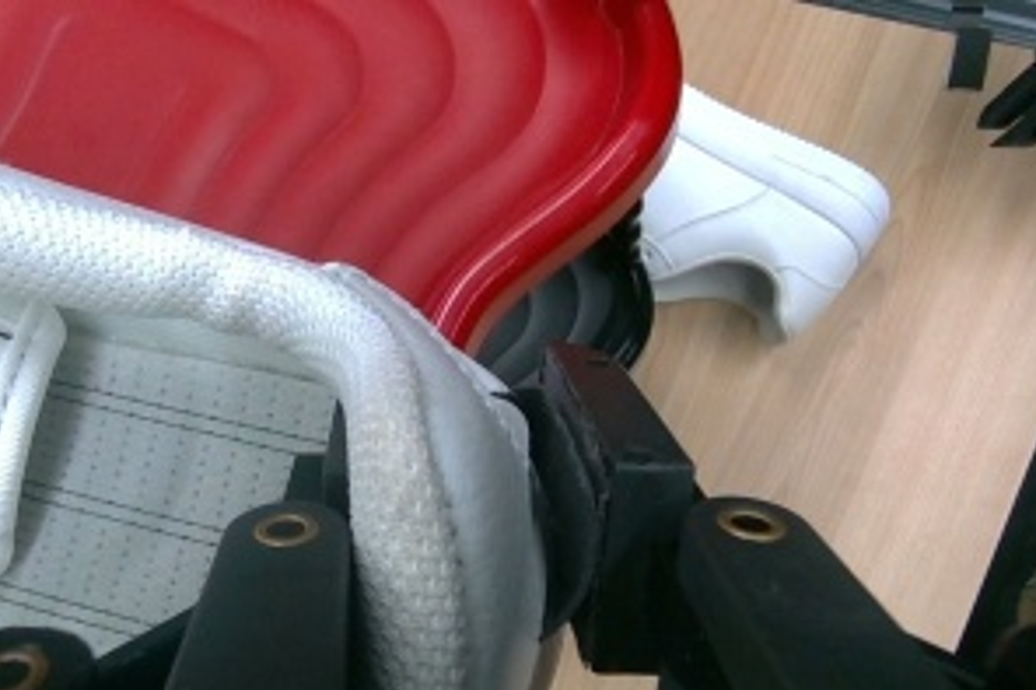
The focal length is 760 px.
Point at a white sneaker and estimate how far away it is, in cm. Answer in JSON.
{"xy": [764, 211], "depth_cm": 44.5}
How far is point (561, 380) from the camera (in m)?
0.10
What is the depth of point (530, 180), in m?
0.23
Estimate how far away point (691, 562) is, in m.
0.07
